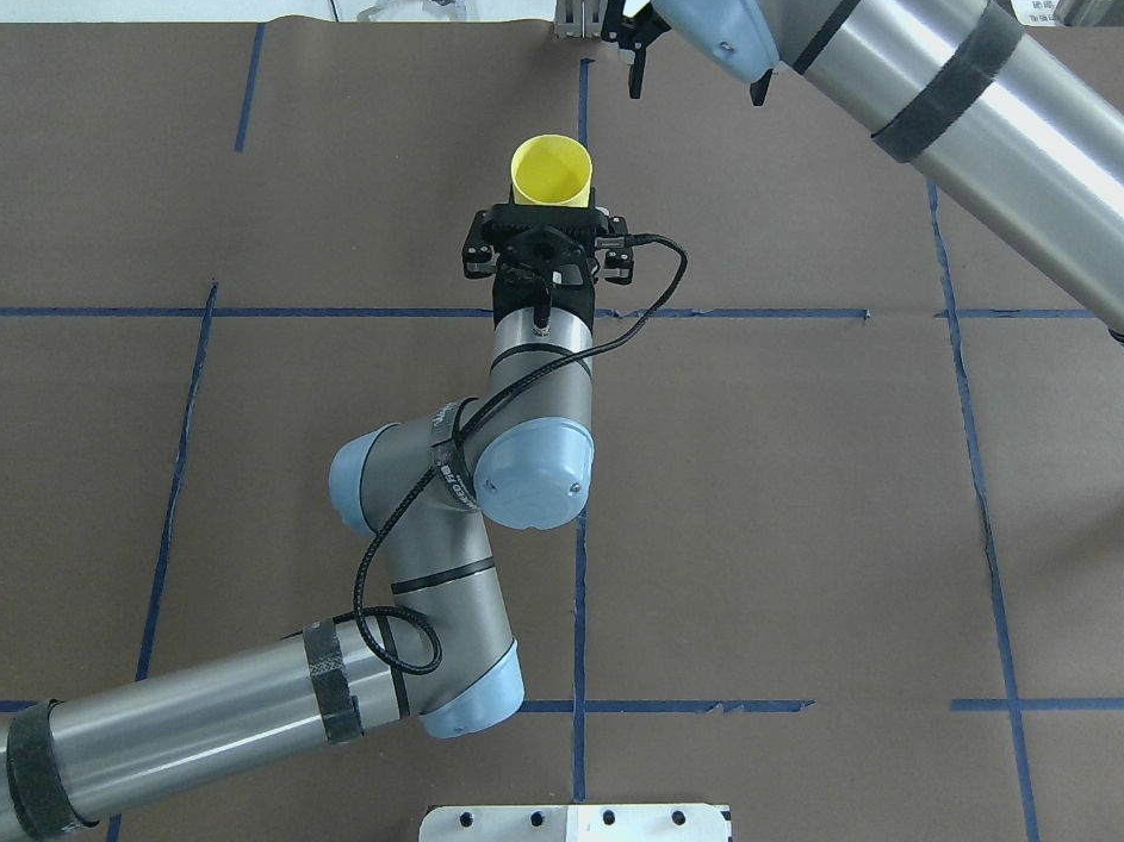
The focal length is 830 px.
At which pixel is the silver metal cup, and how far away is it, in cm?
(1079, 5), 107.4 cm
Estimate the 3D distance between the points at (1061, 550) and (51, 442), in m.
1.00
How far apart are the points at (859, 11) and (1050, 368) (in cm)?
63.3
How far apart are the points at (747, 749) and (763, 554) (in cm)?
17.8
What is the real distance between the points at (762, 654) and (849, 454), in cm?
22.2
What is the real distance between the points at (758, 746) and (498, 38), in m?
0.85
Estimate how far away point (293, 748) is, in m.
0.54
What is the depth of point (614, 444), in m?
0.85
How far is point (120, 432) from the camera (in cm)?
84.7
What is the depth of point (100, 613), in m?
0.78
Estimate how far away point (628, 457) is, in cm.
84.4
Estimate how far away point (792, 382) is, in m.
0.87
